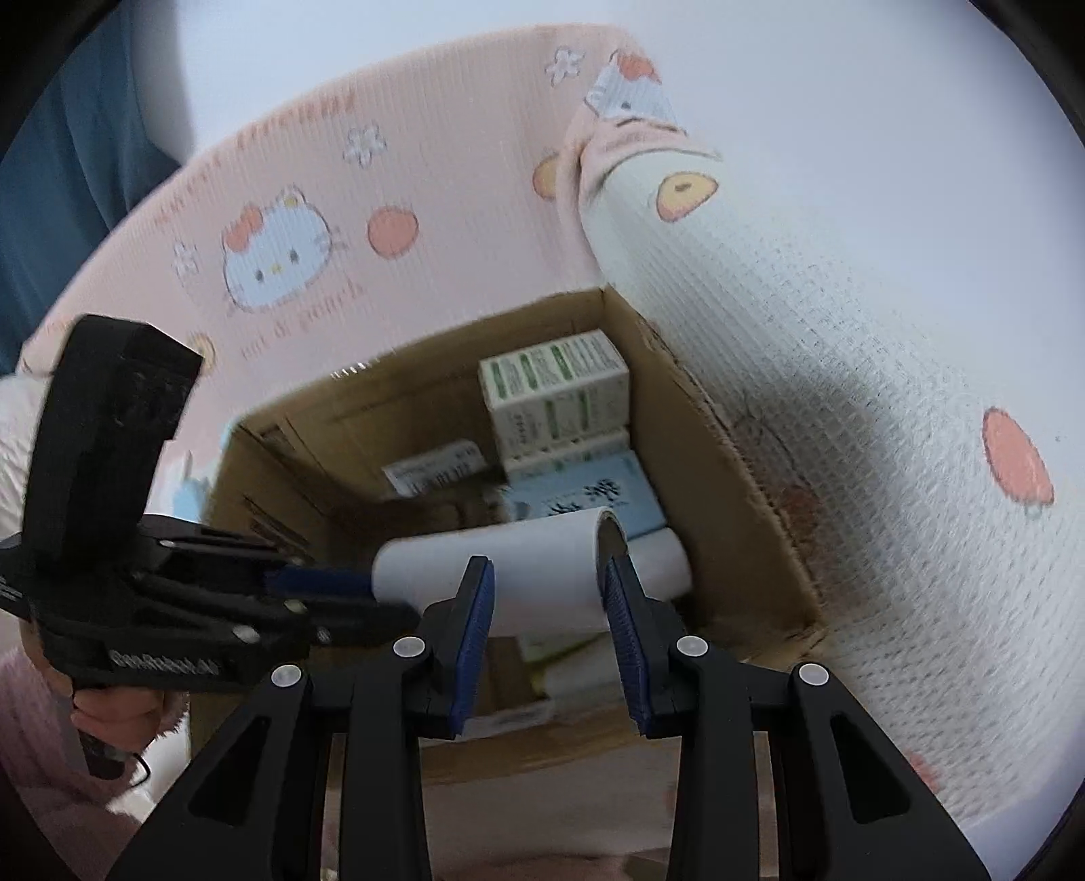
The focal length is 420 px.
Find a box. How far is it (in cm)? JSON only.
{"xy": [570, 374], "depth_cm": 24.0}
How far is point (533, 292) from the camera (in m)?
0.375
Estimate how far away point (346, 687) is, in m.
0.064
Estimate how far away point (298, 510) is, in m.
0.287
